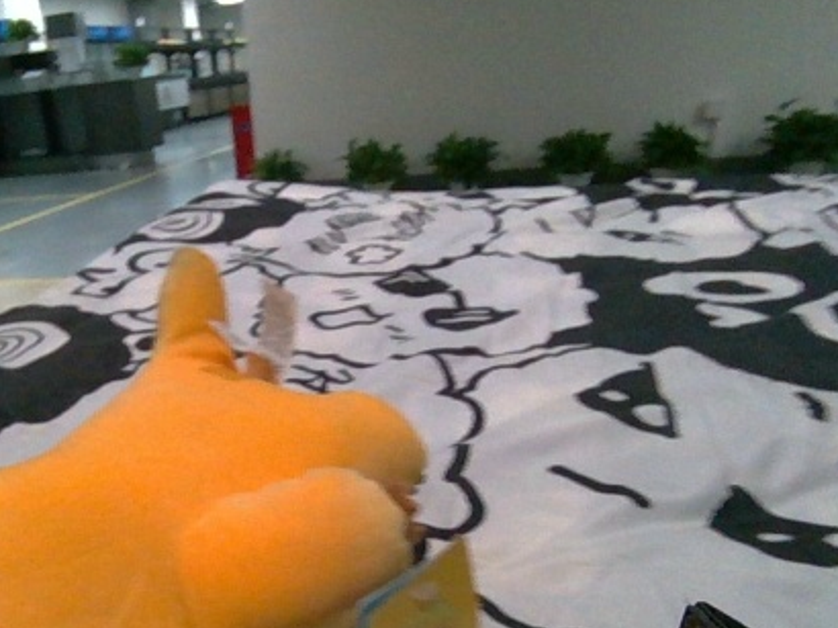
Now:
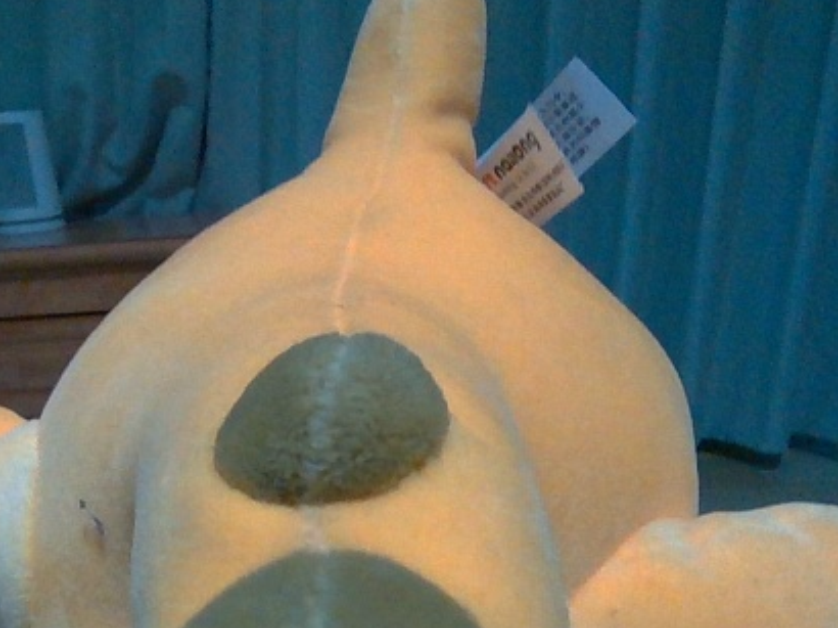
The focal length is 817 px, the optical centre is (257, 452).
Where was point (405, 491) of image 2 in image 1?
moved
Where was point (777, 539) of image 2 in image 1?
moved
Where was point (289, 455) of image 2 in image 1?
moved
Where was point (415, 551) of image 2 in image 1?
moved
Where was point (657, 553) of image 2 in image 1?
moved
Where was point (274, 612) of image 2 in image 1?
moved
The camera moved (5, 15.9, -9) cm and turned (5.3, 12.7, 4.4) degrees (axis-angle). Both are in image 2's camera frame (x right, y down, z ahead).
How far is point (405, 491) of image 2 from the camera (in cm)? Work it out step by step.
In image 1: it moved, so can't triangulate
Depth: about 6.6 cm
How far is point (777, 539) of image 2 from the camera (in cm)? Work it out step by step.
In image 1: it moved, so can't triangulate
Depth: about 11.2 cm
